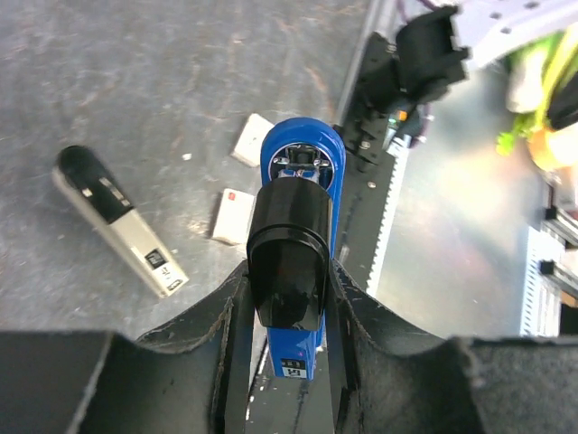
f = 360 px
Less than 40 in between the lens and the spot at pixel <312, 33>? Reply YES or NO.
YES
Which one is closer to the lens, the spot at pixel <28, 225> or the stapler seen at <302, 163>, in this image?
The stapler seen at <302, 163> is nearer.
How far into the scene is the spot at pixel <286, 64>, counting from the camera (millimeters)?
I'd say 447 mm.
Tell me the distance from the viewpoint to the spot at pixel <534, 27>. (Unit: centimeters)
Depth: 33.2 cm.
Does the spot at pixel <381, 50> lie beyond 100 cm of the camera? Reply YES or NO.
NO
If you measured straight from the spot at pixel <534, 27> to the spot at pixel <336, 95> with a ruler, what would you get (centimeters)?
Somewhere around 22.7 cm.
